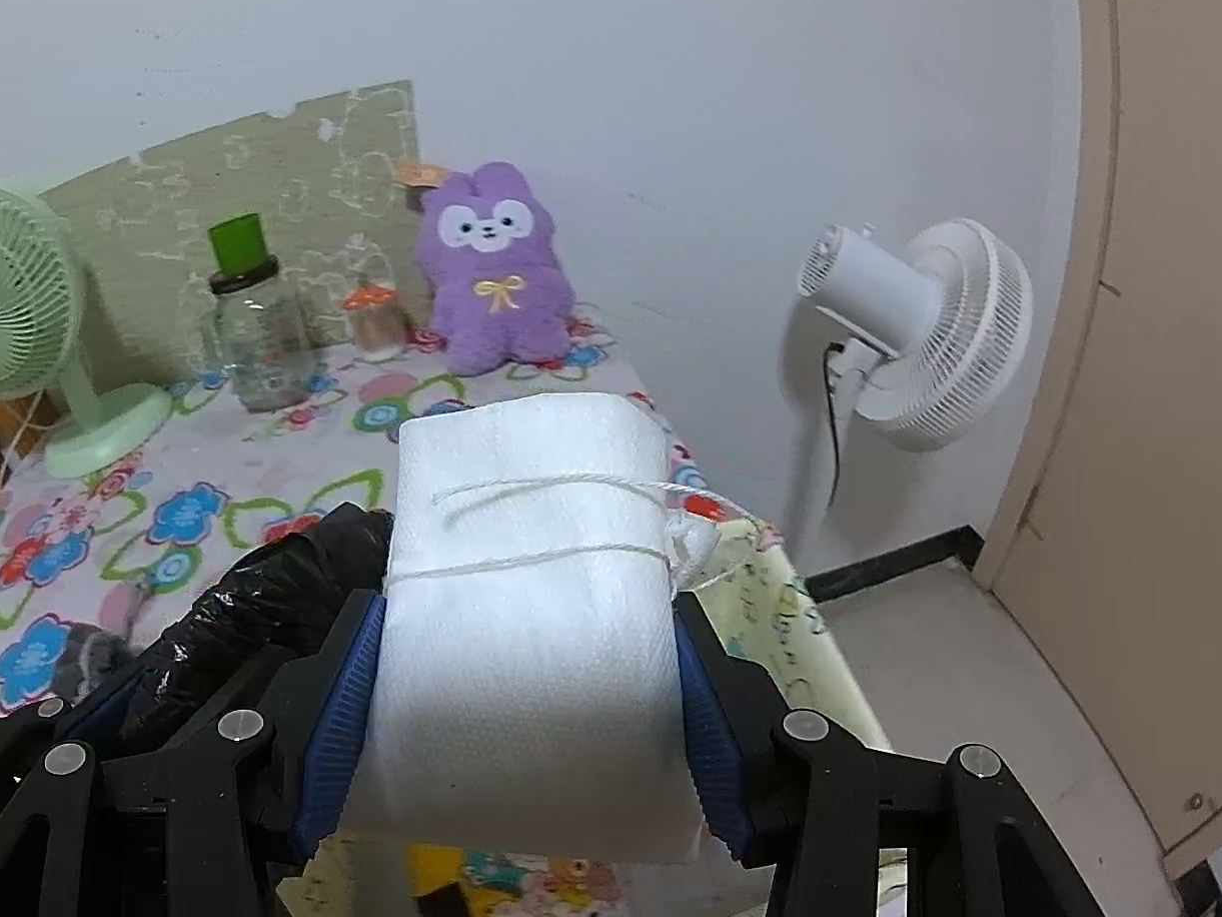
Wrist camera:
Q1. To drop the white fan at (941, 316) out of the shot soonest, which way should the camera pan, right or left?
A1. left

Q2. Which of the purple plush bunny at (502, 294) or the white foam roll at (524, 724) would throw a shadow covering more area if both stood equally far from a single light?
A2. the purple plush bunny

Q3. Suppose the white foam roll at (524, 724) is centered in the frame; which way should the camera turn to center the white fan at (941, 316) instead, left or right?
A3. right

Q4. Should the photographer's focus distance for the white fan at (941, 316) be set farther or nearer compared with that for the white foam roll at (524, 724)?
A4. farther

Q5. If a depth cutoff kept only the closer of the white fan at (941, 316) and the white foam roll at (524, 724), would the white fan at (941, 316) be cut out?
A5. yes

